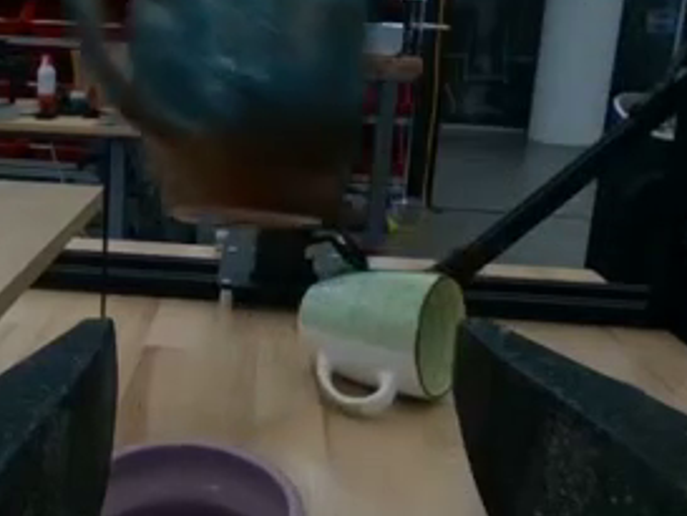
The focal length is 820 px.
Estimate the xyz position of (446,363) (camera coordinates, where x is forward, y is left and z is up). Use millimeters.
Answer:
(629, -74, -78)

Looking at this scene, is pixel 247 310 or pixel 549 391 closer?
pixel 549 391

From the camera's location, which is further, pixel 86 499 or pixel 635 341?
pixel 635 341

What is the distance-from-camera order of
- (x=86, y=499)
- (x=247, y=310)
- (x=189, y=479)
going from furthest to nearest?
(x=247, y=310) → (x=189, y=479) → (x=86, y=499)

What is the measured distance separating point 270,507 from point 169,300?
1.650 ft

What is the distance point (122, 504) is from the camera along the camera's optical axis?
294 millimetres

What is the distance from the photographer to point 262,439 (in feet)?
1.746

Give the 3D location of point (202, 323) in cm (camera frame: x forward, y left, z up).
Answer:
(72.2, 12.8, -5.8)

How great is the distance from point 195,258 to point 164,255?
35 mm

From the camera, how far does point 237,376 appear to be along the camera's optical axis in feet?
2.044

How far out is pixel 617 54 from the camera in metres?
5.079

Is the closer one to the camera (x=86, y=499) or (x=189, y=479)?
(x=86, y=499)

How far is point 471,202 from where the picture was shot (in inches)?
163.53

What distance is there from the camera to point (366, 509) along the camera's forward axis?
47.1 centimetres

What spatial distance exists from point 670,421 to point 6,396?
0.064 meters

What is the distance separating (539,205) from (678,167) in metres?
0.131

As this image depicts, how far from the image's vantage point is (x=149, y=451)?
0.985 feet

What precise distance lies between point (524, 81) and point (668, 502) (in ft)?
16.896

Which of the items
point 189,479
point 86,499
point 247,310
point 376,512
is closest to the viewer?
point 86,499

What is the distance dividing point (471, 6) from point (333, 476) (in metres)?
4.693

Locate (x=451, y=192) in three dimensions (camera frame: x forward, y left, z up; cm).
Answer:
(429.4, -53.5, 34.0)

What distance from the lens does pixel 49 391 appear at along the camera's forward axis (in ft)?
0.258

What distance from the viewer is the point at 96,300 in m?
0.757
